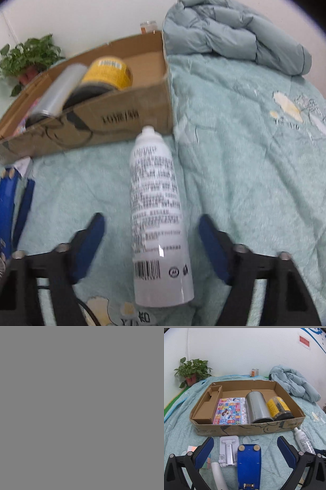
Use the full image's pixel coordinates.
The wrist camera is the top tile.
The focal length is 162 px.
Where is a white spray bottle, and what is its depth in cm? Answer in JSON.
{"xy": [158, 218], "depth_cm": 10.9}
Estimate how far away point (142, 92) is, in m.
0.147
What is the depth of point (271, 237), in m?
0.107
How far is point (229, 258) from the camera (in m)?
0.067
